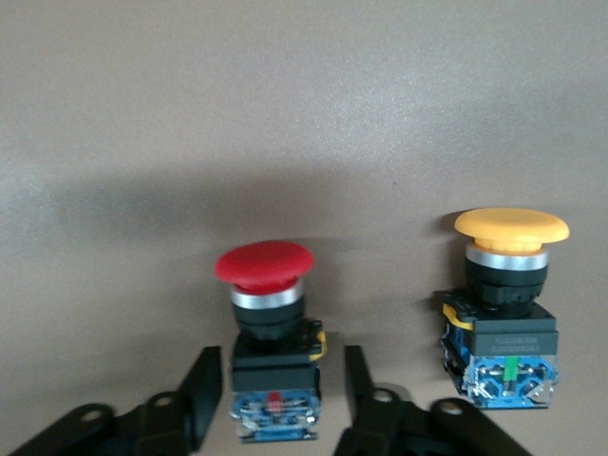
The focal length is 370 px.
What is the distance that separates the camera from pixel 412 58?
0.473 feet

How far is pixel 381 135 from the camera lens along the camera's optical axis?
150 mm

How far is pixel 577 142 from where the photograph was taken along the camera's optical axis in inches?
5.92

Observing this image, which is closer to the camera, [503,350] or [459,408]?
[459,408]

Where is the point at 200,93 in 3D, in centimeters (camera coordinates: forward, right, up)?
(14.7, -4.2, 5.5)

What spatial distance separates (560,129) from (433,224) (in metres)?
0.064

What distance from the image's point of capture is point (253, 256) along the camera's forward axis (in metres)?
0.144

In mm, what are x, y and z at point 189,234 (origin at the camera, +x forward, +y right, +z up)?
(158, -50, -2)

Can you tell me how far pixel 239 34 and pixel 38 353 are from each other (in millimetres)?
168

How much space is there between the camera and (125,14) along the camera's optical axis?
0.141 metres

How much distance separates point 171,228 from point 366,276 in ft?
0.285

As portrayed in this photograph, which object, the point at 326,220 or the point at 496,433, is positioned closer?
the point at 496,433

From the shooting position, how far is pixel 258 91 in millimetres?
147

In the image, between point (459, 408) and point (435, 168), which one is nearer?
point (459, 408)

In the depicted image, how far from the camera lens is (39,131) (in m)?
0.150

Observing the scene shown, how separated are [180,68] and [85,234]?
0.081 meters

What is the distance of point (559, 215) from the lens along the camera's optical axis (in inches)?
6.14
